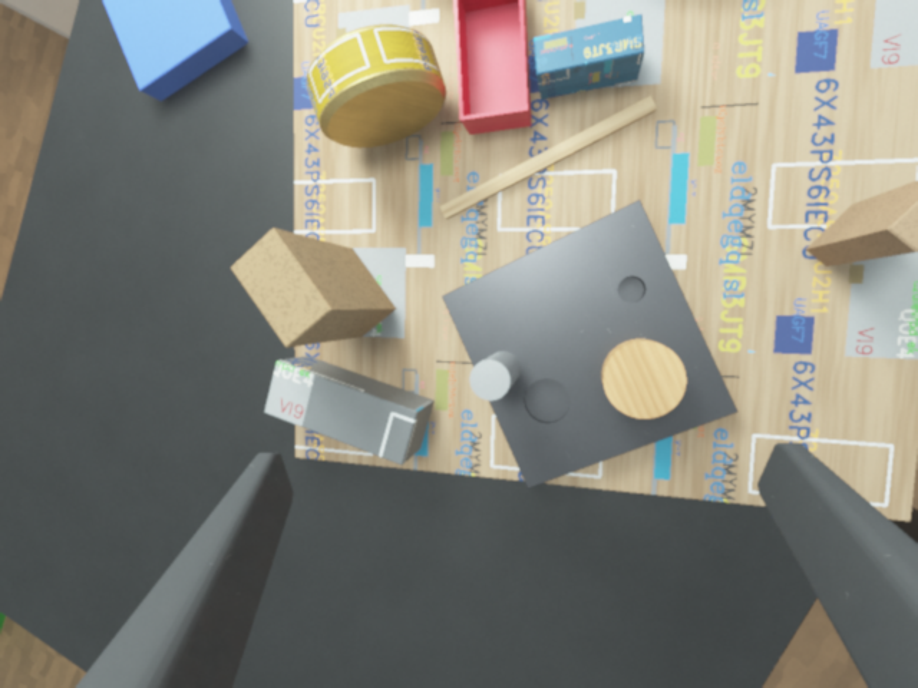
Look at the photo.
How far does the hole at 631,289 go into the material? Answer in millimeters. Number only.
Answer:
10
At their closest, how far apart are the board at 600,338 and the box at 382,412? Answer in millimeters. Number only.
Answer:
40
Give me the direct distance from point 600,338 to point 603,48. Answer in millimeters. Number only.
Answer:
175
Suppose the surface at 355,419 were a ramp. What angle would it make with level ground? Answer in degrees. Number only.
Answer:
0
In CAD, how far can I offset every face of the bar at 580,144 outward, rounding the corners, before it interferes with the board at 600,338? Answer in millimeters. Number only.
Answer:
49
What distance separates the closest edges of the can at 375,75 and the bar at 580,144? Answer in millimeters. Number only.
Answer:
55
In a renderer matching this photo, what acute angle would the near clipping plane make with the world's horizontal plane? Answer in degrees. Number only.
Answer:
14
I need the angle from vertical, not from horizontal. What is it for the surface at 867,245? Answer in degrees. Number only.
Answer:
0
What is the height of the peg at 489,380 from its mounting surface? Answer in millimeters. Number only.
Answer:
57
